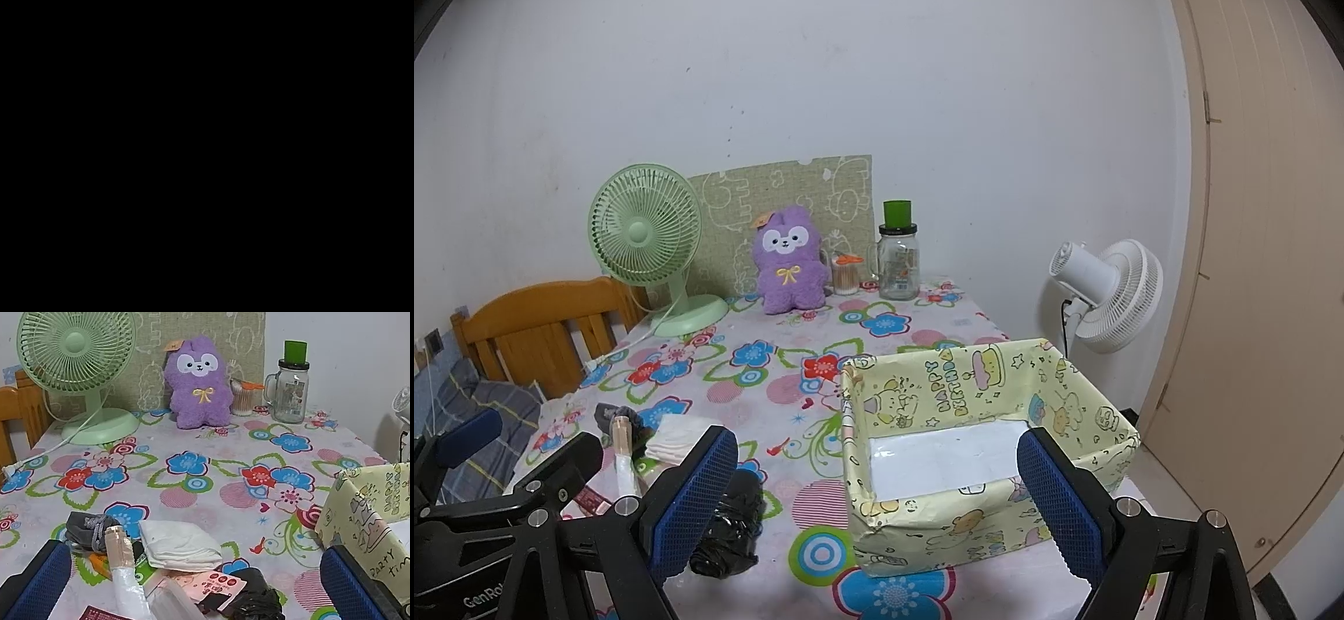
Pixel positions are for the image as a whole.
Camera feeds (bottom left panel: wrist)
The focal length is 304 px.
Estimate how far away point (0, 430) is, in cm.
69.0
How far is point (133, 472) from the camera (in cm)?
49.2
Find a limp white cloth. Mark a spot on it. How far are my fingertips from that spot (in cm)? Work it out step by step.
Where the fingertips would meet: pixel (194, 535), depth ≈ 13.1 cm
Limp white cloth: pixel (178, 544), depth ≈ 28.3 cm
Forward = object depth - fingertip depth = 28.3 - 13.1 = 15.2 cm
Right of the fingertips ≈ -1.5 cm
Down from the fingertips ≈ 5.0 cm
Straight-line distance = √(forward² + right² + down²) = √(15.2² + (-1.5)² + 5.0²) = 16.1 cm
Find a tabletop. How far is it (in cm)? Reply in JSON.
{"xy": [191, 476], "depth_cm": 48.0}
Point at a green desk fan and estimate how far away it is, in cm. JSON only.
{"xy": [77, 357], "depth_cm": 46.9}
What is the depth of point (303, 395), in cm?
64.6
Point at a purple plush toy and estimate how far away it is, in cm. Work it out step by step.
Position in the image: (199, 383)
Edges: (171, 389), (228, 377)
Span in the image = √((228 - 171)² + (389 - 377)²) = 58 px
Actual span ≈ 13.0 cm
Distance from the camera = focal length · actual span / span in the image = 304 · 13.0 / 58 = 68.1 cm
